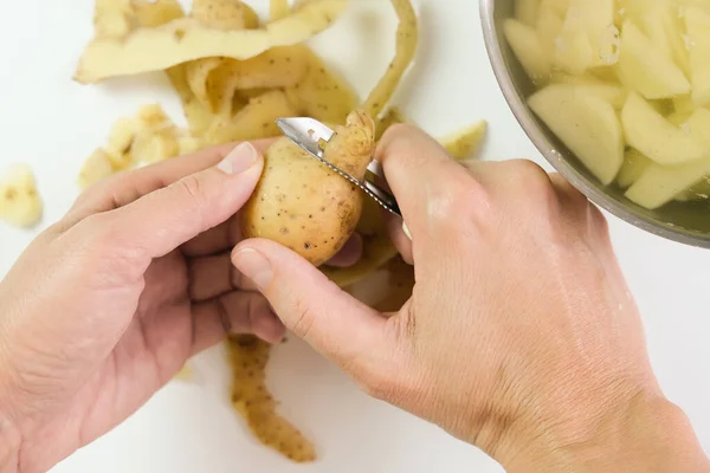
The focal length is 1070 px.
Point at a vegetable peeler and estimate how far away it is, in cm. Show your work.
Location: (311, 146)
Edge pixels: (278, 118), (401, 214)
Size in pixels = √((401 - 278)² + (214 - 118)²) = 156 px
True size ≈ 6.6 cm
Distance = focal length × true size / size in pixels = 1070 × 6.6 / 156 = 45.3 cm
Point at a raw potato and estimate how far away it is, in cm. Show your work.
Location: (311, 193)
Edge pixels: (272, 239), (372, 120)
Size in pixels = √((372 - 272)² + (239 - 120)²) = 155 px
True size ≈ 6.4 cm
Distance = focal length × true size / size in pixels = 1070 × 6.4 / 155 = 44.2 cm
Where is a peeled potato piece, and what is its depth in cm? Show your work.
Location: (582, 127)
Edge pixels: (546, 88), (620, 166)
Size in pixels = √((620 - 546)² + (166 - 88)²) = 108 px
True size ≈ 4.2 cm
Distance = focal length × true size / size in pixels = 1070 × 4.2 / 108 = 41.6 cm
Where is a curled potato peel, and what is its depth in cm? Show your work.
Location: (262, 400)
Edge pixels: (231, 336), (295, 461)
Size in pixels = √((295 - 231)² + (461 - 336)²) = 140 px
True size ≈ 7.1 cm
Distance = focal length × true size / size in pixels = 1070 × 7.1 / 140 = 54.3 cm
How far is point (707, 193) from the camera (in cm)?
41.1
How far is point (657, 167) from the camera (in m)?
0.412
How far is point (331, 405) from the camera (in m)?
0.543
